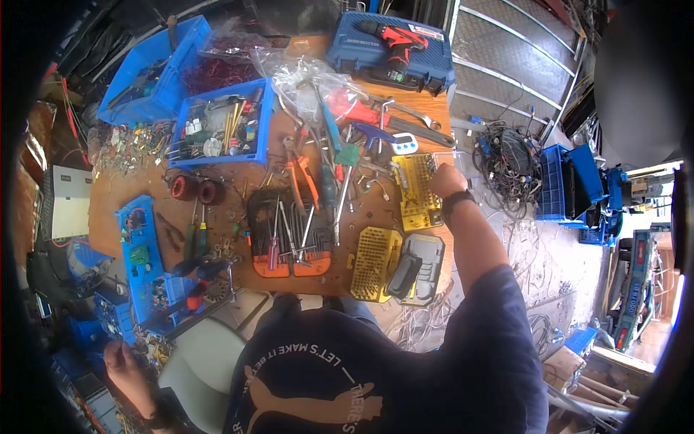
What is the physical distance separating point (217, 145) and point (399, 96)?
1.649 feet

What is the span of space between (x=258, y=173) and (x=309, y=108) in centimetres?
20.9

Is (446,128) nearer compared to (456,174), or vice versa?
(456,174)

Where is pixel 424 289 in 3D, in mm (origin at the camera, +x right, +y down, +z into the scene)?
(188, 179, 526)

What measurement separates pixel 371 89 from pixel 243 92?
0.348 m

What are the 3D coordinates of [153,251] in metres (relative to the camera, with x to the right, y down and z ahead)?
(-0.641, 0.105, 0.502)

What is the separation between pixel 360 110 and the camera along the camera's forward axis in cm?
52.1

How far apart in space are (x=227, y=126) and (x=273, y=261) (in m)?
0.354

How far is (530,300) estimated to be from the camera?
1.206 meters

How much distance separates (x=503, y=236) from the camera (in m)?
1.245

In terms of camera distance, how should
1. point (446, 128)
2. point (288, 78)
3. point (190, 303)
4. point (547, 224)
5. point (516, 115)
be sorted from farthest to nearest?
point (547, 224) → point (516, 115) → point (446, 128) → point (288, 78) → point (190, 303)

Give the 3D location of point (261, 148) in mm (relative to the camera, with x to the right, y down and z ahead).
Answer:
(-193, -154, 439)

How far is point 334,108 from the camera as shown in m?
0.517

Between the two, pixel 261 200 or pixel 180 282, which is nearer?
pixel 261 200

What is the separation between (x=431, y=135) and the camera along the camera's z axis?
1.764ft

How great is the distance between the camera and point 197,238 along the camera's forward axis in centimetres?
50.9

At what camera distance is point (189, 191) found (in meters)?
0.456

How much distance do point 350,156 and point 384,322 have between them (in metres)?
1.019

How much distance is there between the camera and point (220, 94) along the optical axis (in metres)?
0.461

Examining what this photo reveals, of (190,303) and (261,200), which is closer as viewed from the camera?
(190,303)

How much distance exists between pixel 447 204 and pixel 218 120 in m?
0.563

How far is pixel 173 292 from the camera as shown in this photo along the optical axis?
843mm

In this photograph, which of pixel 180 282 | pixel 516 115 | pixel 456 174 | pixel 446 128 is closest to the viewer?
pixel 456 174
